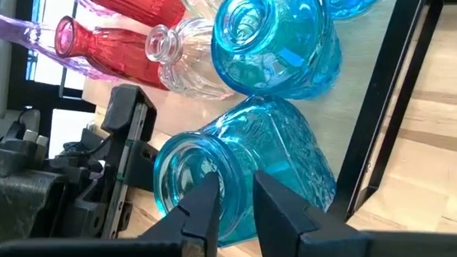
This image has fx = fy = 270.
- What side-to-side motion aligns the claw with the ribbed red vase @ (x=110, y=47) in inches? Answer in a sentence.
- The sideways correction needed to align the end effector with the ribbed red vase @ (x=110, y=47) is 4.2 inches to the left.
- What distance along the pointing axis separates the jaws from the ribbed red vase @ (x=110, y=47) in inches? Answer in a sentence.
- To be level with the ribbed red vase @ (x=110, y=47), the gripper must still advance 6.7 inches.
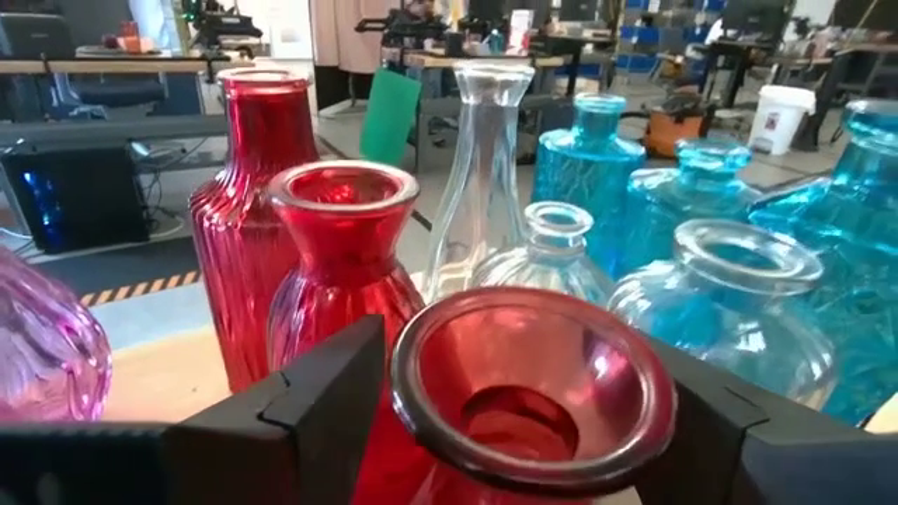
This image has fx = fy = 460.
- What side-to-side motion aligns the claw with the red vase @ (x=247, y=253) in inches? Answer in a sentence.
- The sideways correction needed to align the end effector with the red vase @ (x=247, y=253) is 3.0 inches to the left.
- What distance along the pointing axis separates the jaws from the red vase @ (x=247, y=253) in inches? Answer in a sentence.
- To be level with the red vase @ (x=247, y=253), the gripper must still advance 1.7 inches.
